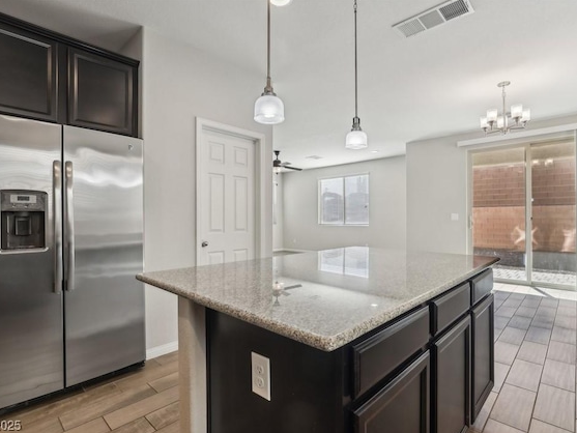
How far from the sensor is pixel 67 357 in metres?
2.11

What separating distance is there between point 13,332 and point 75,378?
50cm

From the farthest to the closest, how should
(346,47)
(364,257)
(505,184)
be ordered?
(505,184)
(346,47)
(364,257)

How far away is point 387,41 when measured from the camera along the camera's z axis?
278 cm

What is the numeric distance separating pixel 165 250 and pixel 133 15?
1.85 meters

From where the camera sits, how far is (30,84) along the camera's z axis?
2177 mm

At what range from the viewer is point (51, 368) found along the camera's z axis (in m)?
2.05

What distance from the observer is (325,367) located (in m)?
0.83

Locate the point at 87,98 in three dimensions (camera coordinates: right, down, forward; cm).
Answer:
(-151, -88, 240)

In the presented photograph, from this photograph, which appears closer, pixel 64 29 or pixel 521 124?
pixel 64 29

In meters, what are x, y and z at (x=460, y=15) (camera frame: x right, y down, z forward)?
(1.32, -1.55, 2.40)

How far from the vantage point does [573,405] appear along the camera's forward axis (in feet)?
6.43

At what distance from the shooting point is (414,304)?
39.3 inches

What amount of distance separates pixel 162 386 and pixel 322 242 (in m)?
7.65

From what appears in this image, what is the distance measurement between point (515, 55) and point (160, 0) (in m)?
3.19

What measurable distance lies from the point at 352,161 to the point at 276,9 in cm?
664

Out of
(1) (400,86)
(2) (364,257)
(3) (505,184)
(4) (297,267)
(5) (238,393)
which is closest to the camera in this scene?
(5) (238,393)

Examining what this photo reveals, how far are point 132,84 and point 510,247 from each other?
6.16m

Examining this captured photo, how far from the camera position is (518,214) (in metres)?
5.38

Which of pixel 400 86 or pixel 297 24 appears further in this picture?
pixel 400 86

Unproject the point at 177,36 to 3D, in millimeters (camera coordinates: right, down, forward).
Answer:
(-942, -1531, 2707)

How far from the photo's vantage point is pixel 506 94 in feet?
13.0

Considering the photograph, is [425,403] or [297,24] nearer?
[425,403]
